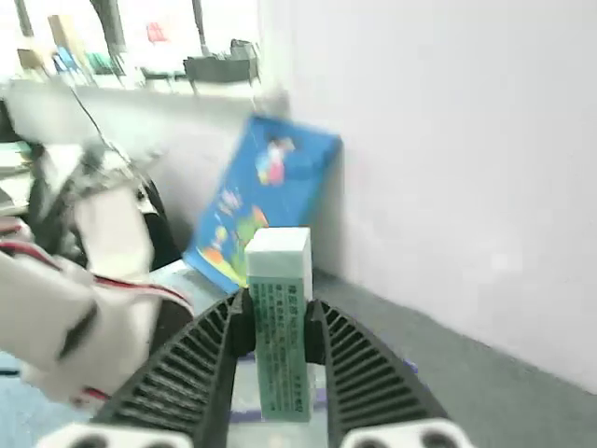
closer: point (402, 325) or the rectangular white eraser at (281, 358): the rectangular white eraser at (281, 358)
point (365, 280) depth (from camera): 0.634 metres
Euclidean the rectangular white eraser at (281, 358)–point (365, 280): 0.517 metres
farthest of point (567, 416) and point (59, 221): point (59, 221)
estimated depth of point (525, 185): 0.439 metres
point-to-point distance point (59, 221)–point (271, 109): 0.550 metres
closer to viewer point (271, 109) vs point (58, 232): point (271, 109)
